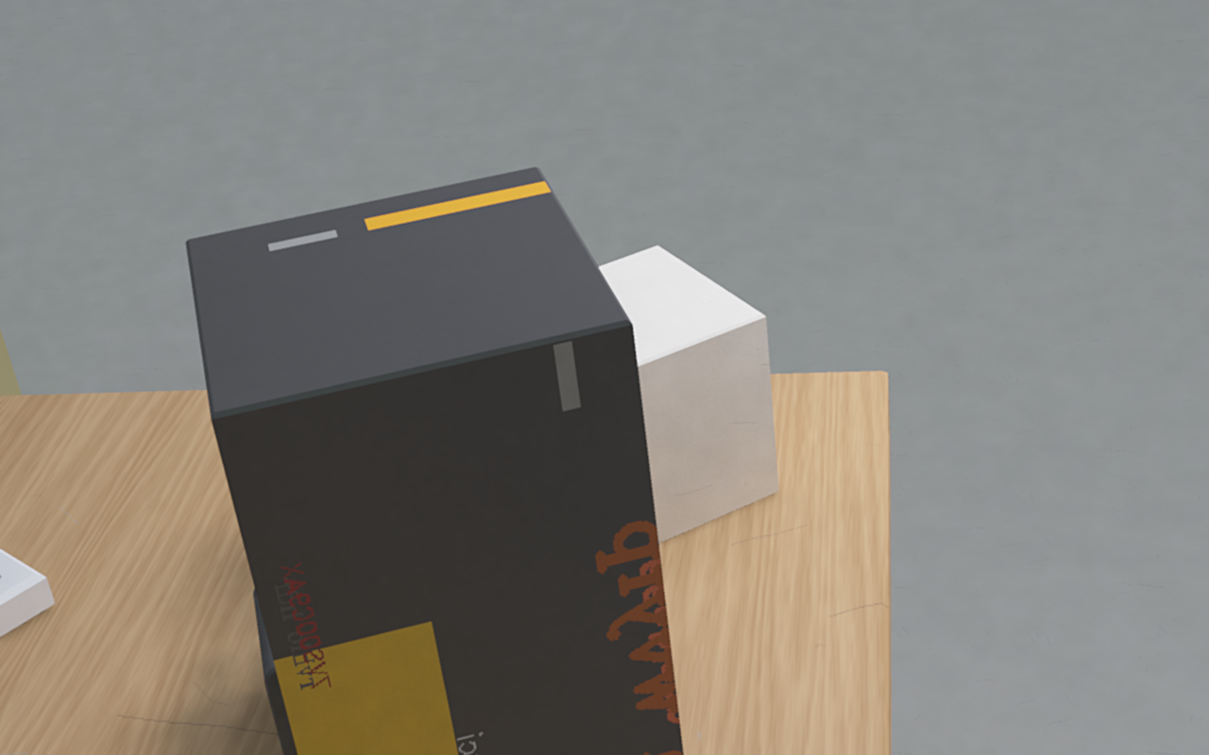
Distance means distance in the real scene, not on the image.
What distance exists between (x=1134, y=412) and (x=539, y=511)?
200.2 cm

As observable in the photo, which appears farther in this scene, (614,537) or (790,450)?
(790,450)

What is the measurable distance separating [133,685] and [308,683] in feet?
0.710

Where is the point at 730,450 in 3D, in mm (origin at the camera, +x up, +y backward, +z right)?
(-22, -560, 39)

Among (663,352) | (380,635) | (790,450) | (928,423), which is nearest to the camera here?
(380,635)

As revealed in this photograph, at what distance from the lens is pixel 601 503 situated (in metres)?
0.330

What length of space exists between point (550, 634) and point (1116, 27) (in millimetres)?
3176

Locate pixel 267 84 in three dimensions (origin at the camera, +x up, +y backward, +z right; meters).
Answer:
(0.567, -3.535, -0.651)

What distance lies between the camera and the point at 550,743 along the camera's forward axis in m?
0.354

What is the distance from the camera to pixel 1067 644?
73.54 inches

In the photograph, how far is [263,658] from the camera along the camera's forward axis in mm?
478

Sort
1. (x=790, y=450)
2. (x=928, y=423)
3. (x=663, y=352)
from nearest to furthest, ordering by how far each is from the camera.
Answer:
1. (x=663, y=352)
2. (x=790, y=450)
3. (x=928, y=423)

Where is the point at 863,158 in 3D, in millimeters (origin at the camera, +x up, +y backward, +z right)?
(353, -2939, 417)

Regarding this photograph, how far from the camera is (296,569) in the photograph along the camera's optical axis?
0.320 meters

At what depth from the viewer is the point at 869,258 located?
264.1cm

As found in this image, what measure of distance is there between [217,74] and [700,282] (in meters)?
3.203

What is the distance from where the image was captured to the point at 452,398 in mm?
312

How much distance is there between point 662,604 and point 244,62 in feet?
11.344

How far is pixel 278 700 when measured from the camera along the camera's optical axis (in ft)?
1.558

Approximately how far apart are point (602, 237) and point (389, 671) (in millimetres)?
2476

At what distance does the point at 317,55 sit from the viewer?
364.7cm

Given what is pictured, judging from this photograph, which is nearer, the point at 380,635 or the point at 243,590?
the point at 380,635

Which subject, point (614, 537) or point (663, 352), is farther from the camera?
point (663, 352)
